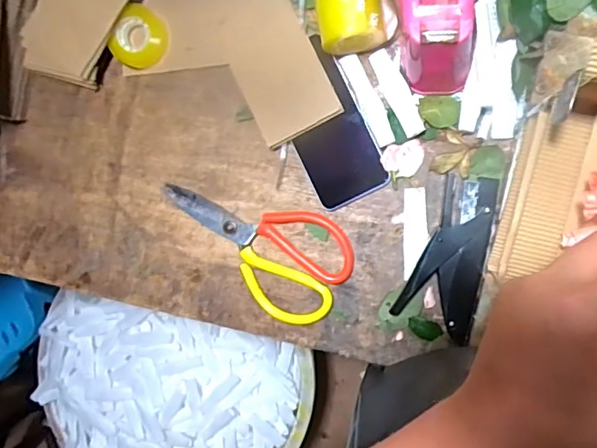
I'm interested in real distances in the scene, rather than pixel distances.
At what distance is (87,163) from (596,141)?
1.552 ft

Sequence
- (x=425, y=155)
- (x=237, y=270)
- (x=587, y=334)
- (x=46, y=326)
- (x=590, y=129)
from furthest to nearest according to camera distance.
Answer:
(x=46, y=326) > (x=237, y=270) > (x=425, y=155) > (x=590, y=129) > (x=587, y=334)

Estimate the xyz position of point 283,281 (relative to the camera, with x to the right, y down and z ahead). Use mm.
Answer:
(-13, 57, 527)

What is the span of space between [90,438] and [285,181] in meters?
0.83

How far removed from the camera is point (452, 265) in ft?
1.51

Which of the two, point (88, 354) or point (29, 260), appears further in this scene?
point (88, 354)

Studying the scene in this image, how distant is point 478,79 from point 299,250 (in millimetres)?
235

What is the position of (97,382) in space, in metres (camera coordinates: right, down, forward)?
(-0.381, 0.303, 1.050)

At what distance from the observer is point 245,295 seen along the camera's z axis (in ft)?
1.74

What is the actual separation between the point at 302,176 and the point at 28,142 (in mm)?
289

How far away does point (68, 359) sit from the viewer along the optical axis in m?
1.06

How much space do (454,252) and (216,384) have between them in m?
0.66

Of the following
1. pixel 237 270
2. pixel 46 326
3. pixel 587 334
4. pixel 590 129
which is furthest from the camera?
pixel 46 326

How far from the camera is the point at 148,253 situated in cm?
55.3

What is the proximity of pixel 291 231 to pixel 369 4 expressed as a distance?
8.81 inches

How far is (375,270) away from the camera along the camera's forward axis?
50.2 centimetres

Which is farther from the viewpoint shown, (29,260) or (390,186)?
(29,260)

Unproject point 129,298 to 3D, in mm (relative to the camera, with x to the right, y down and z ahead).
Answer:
(-172, 77, 559)

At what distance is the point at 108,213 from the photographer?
1.825 ft

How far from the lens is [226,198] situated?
53.0cm

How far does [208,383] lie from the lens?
98.5 centimetres

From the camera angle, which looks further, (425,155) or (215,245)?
(215,245)

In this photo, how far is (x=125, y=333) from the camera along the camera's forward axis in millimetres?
1033
